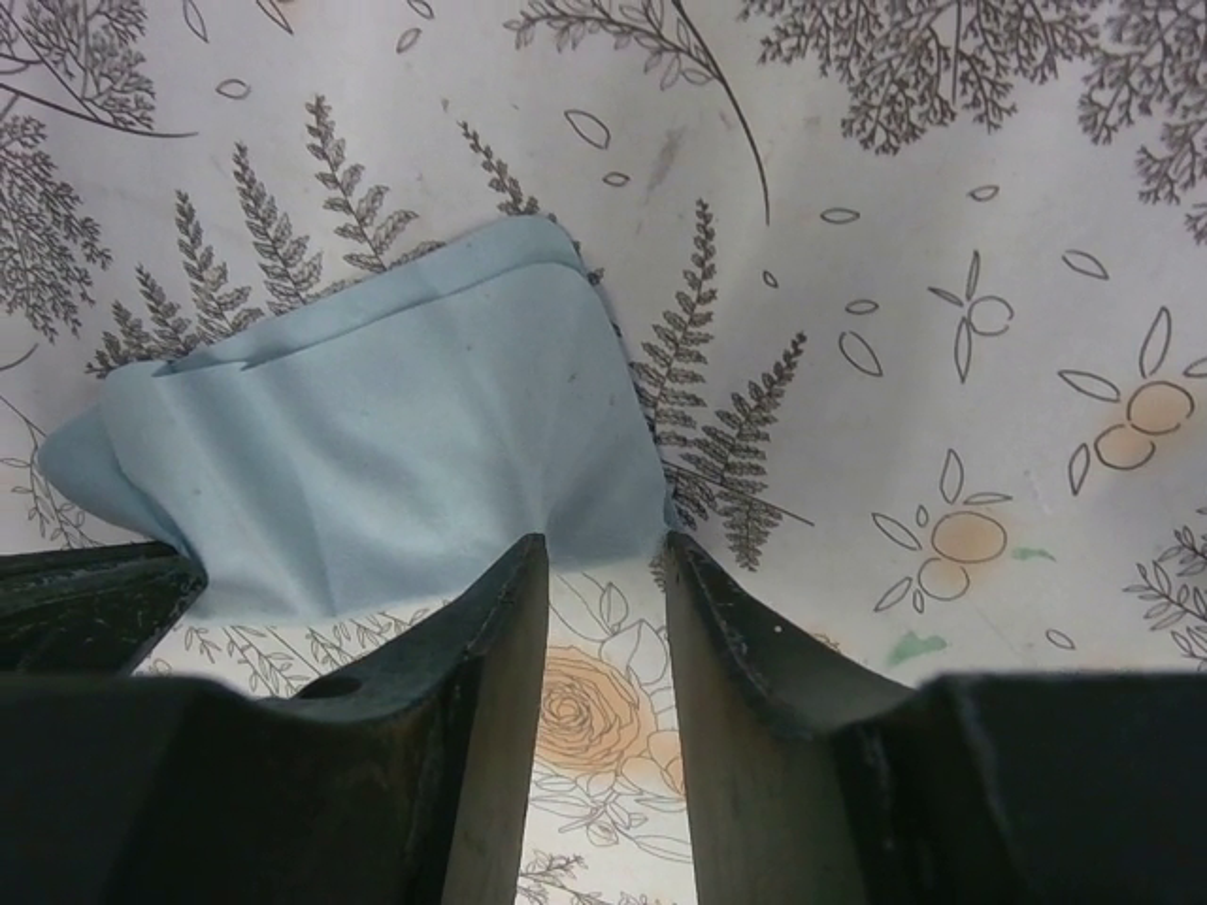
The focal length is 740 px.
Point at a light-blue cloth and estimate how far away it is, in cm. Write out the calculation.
Location: (346, 457)
Edge pixels: (294, 312), (405, 600)
Size in pixels = sqrt((405 - 294)^2 + (600 - 312)^2) = 309 px
Actual size: about 6.8 cm
Depth = focal length * actual size / size in pixels = 740 * 6.8 / 309 = 16.3 cm
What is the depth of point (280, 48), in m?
0.129
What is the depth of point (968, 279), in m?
0.119
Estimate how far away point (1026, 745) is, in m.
0.031
